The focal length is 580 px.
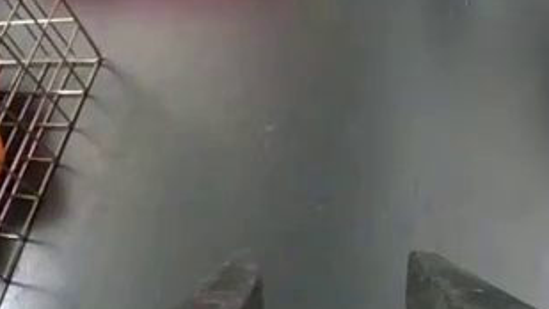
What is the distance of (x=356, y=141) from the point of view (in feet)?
1.066

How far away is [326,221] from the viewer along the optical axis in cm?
30.7

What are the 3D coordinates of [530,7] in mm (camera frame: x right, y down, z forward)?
(147, -84, 329)

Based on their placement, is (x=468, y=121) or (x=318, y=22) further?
(x=318, y=22)

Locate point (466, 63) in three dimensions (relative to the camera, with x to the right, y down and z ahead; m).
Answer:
(0.109, -0.052, 0.325)

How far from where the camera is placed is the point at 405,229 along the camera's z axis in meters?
0.289

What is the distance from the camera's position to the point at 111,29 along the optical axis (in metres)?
0.449

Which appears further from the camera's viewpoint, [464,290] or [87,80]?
[87,80]

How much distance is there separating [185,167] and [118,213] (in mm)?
51

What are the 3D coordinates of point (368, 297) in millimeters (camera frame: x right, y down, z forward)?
(46, 70, 279)

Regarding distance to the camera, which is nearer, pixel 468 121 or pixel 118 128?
pixel 468 121

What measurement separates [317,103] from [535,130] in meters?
0.123

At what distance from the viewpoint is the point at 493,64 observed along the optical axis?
0.319 meters

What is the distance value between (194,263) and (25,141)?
174 millimetres

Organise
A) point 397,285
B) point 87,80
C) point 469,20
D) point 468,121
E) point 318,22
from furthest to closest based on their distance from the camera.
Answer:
point 87,80, point 318,22, point 469,20, point 468,121, point 397,285

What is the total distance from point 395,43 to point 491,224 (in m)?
0.129

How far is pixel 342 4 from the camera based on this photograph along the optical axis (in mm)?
379

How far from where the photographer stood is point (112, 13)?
45.9 cm

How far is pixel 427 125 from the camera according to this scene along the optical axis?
31.4 cm

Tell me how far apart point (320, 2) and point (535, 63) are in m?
0.144

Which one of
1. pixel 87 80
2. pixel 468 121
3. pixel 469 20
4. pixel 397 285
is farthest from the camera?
pixel 87 80

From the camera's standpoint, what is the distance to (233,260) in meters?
0.314

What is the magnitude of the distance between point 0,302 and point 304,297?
19.8 centimetres
